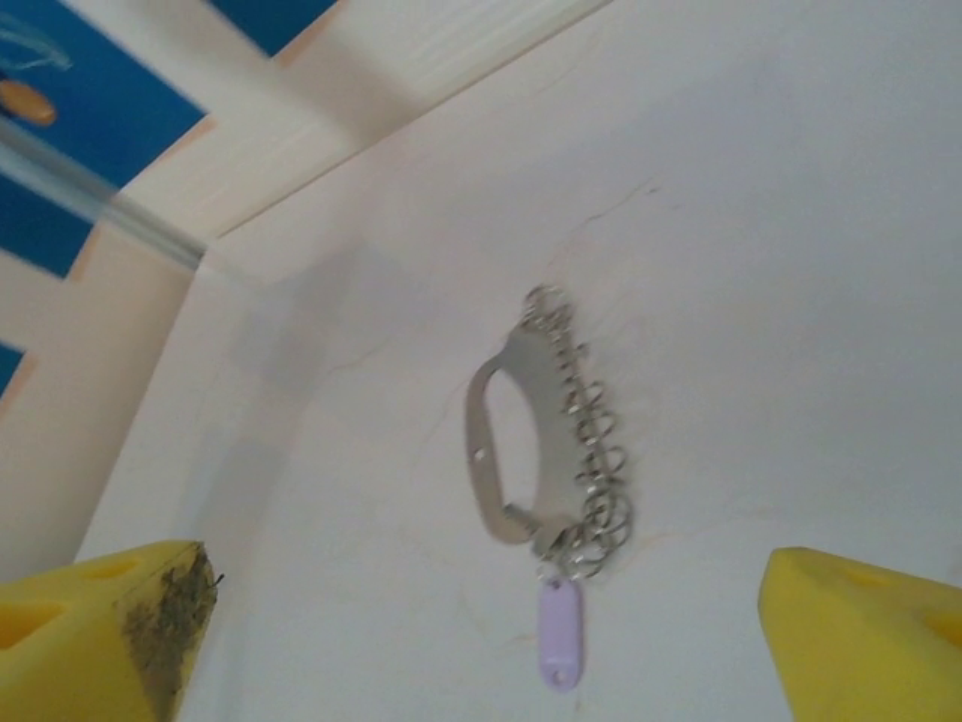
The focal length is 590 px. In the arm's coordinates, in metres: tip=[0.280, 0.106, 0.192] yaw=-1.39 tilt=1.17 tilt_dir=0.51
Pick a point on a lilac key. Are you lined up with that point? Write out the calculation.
Lilac key: pixel (556, 634)
Where the gripper would land if lowered vertically: (789, 678)
Error right in the picture ≈ -0.097 m
Error up in the picture ≈ 0.025 m
Picture right, in the arm's axes = (cos(yaw), sin(yaw)) = (cos(-1.39), sin(-1.39)) = (0.180, -0.984)
Picture up, in the arm's axes = (-sin(yaw), cos(yaw)) = (0.984, 0.180)
Move = error right * picture right + error up * picture up = -0.097 * (0.180, -0.984) + 0.025 * (0.984, 0.180) = (0.007, 0.100) m
Target = tip + move = (0.280, 0.106) + (0.007, 0.100) = (0.287, 0.206) m
Length of the move = sqrt(0.007^2 + 0.100^2) = 0.100 m
Lined up (within 0.02 m)? 0.100 >= 0.02, so no
